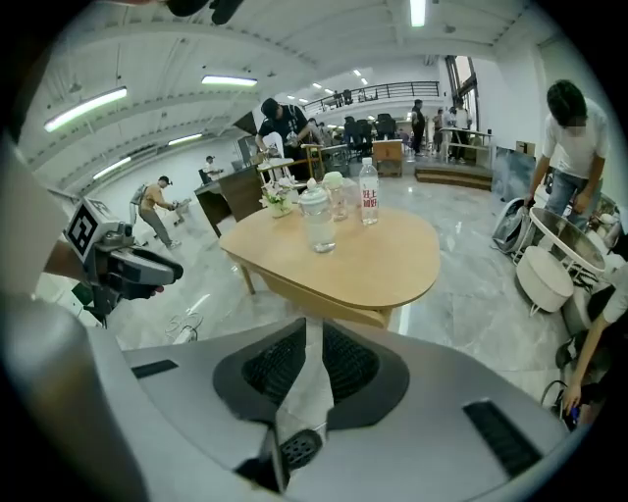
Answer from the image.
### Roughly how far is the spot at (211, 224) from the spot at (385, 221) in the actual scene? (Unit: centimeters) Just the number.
210.9

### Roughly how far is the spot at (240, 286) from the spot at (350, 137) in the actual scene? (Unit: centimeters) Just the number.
404.0

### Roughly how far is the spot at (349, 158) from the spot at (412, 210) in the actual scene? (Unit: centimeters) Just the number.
287.7

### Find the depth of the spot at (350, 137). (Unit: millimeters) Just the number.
3200

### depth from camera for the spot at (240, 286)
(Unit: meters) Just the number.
1.048

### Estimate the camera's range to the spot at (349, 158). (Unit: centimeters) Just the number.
355.2

